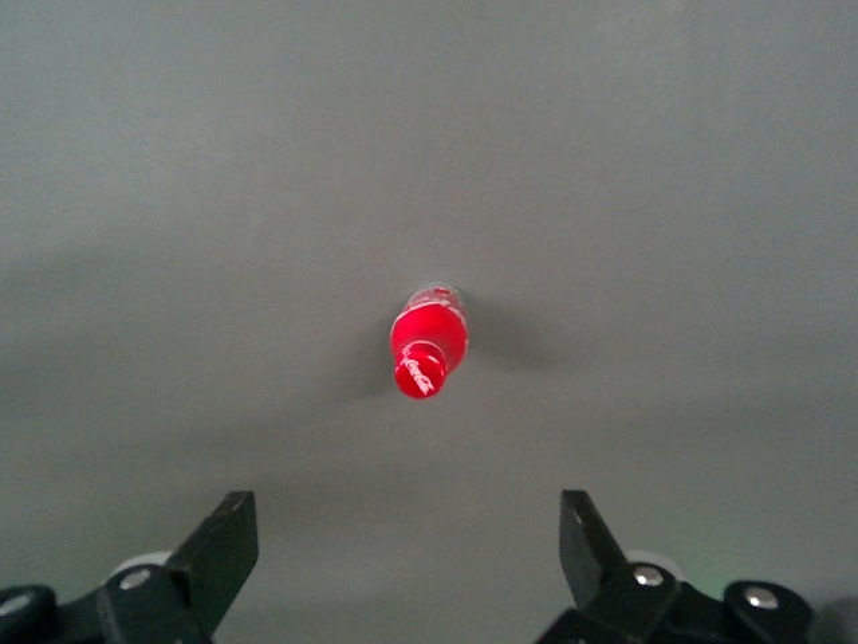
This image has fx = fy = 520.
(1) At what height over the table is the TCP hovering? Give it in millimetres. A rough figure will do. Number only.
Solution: 308
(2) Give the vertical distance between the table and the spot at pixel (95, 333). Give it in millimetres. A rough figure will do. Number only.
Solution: 0
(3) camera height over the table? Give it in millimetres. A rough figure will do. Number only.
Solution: 449
